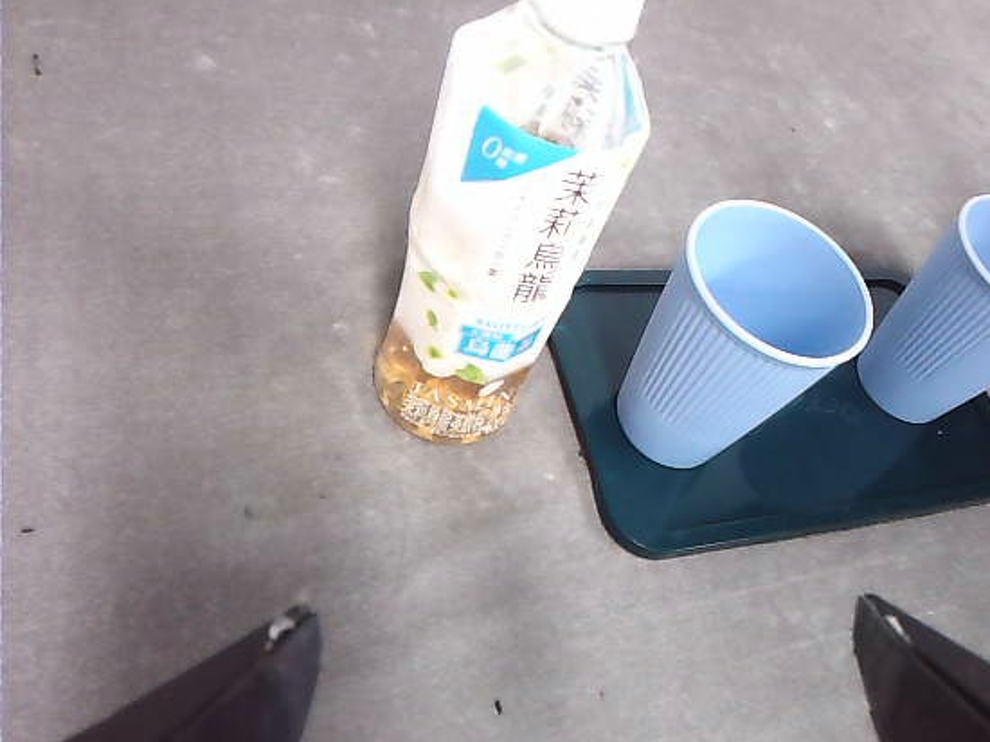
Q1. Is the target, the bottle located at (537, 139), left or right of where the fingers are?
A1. left

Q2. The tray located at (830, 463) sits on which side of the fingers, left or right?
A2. right

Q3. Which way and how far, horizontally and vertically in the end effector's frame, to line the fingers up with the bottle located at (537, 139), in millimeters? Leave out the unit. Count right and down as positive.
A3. -16, -66

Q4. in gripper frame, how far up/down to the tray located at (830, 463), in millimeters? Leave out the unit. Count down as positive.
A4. 95

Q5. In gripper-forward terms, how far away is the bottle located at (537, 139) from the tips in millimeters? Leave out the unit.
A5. 138

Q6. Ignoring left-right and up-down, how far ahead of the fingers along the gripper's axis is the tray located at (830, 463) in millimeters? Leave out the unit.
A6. 286

